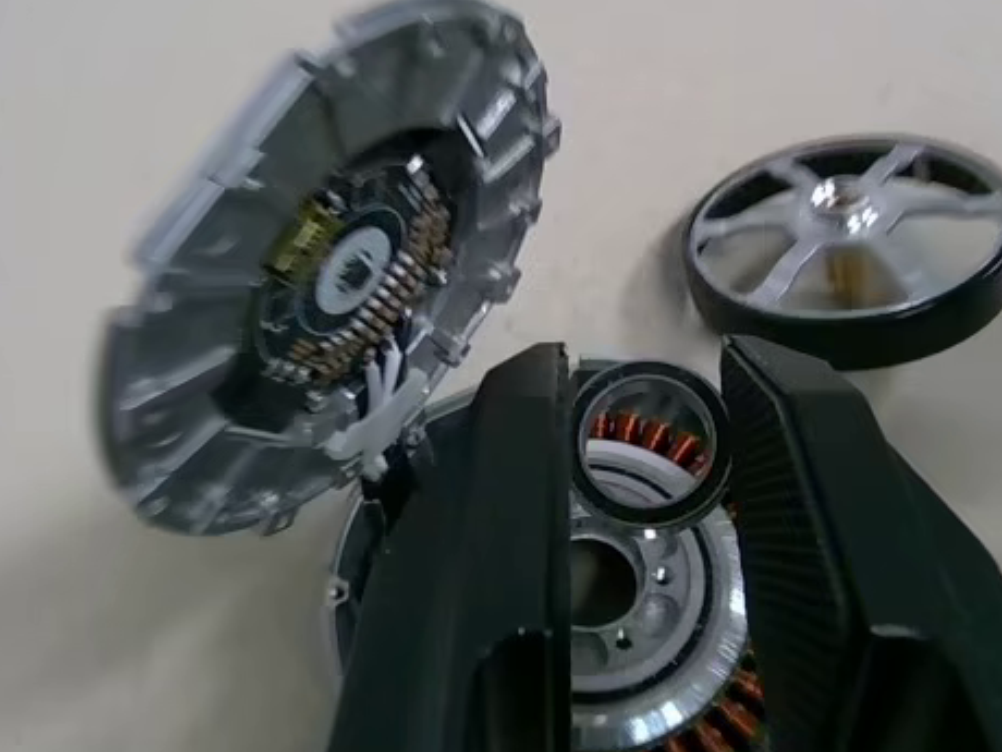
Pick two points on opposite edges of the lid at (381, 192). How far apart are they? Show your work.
Physical size ≈ 8.8 cm
Endpoints: (142, 513), (513, 15)
Size in pixels = sqrt((513 - 142)^2 + (513 - 15)^2) = 621 px
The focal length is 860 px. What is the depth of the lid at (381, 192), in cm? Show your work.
Distance from the camera = focal length * physical size / size in pixels = 860 * 8.8 / 621 = 12.2 cm
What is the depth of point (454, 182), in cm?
15.1
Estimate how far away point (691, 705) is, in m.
0.144
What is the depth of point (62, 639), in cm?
17.6
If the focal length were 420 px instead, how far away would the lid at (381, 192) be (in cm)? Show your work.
Distance from the camera = focal length * physical size / size in pixels = 420 * 8.8 / 621 = 6.0 cm
